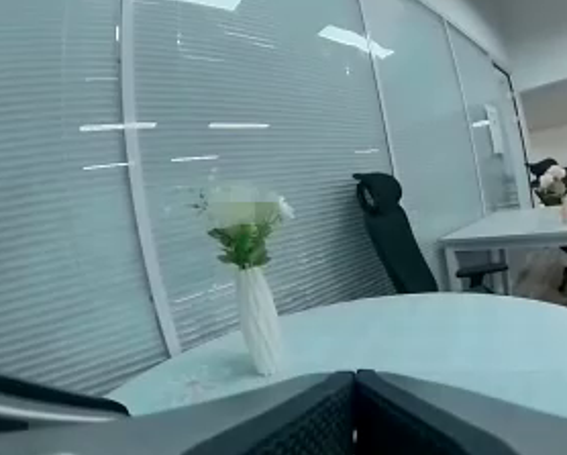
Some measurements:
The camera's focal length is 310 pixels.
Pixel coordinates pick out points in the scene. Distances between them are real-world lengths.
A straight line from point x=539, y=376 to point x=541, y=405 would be 6.5 cm long.
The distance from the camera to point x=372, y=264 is 122.0 cm.
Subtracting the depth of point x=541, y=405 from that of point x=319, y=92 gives 87.3 cm.
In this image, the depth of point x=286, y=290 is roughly 99.5 cm.
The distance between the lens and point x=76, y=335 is 68.8 cm.
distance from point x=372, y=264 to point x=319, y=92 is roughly 72.3 cm
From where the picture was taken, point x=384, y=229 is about 103.2 cm away.
